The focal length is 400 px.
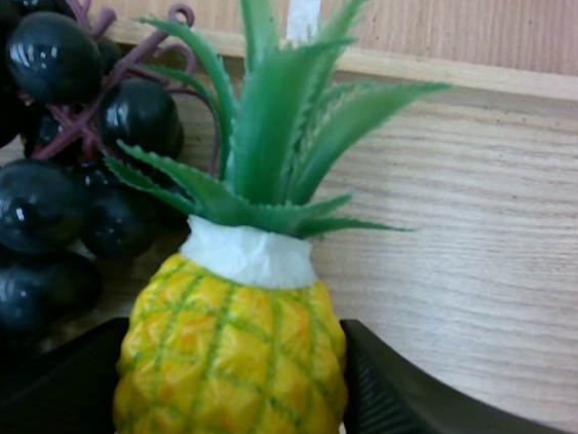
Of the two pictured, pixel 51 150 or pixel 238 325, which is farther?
pixel 51 150

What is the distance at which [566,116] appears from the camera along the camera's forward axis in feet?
0.469

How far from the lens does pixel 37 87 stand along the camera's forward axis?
93 millimetres

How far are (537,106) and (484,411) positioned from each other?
0.114 metres

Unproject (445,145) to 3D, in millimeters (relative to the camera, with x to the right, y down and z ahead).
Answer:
(55, -25, 143)

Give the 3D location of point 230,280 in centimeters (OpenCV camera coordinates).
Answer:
(-1.3, 1.4, 8.7)

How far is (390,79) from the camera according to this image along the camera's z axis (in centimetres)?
13.2

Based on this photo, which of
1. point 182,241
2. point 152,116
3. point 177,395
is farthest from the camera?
point 182,241

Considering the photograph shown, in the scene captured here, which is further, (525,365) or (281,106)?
(525,365)

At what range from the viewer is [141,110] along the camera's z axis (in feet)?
0.327

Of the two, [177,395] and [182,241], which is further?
[182,241]

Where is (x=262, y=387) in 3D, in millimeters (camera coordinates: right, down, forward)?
(-5, 35, 80)

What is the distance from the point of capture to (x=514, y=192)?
0.143 metres

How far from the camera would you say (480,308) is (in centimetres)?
13.9

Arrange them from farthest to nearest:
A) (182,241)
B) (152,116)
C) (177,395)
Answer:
1. (182,241)
2. (152,116)
3. (177,395)

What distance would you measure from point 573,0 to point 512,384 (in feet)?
0.486

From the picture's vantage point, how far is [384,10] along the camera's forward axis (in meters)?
0.156

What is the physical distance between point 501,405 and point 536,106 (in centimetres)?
10.4

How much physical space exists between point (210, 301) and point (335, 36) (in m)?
0.064

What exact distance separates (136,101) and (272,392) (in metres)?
0.076

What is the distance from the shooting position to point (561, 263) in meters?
0.142

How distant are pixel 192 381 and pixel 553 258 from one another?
5.16 inches

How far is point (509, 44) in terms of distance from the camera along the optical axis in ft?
0.514
